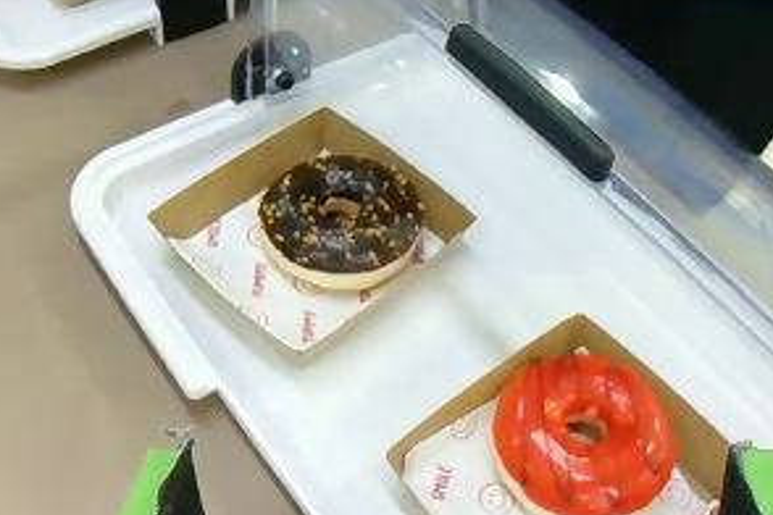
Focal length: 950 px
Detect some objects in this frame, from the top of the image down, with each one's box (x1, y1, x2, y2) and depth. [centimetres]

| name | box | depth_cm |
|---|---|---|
| cardboard donut box | [150, 108, 476, 360] | 51.3 |
| chocolate frosted donut | [258, 155, 423, 289] | 54.0 |

